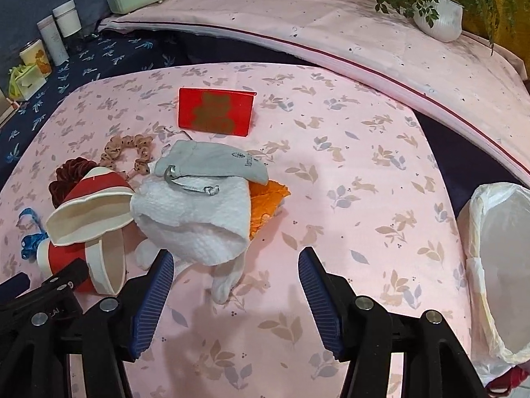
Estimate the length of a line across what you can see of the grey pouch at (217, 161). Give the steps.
True size ~ 9.2 cm
Opposite edges: (159, 158), (264, 164)
Apparent size = sqrt((264 - 159)**2 + (164 - 158)**2) = 105 px
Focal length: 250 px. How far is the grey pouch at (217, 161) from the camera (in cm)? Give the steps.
Distance = focal length * true size / apparent size = 250 * 9.2 / 105 = 21.9 cm
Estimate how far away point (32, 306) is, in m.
0.097
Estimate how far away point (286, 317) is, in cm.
18.4
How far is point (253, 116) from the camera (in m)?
0.320
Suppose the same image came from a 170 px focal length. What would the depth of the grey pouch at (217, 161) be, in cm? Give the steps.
Distance = focal length * true size / apparent size = 170 * 9.2 / 105 = 14.9 cm
